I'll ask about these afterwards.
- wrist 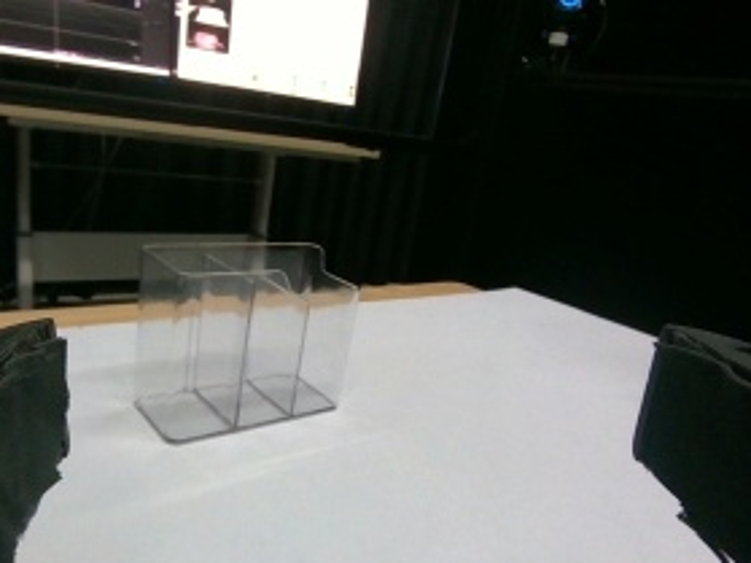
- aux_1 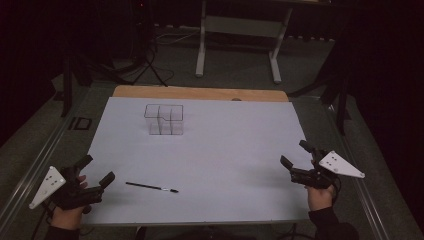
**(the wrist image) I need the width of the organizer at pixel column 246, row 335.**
About 13.1 cm, judging by the image.

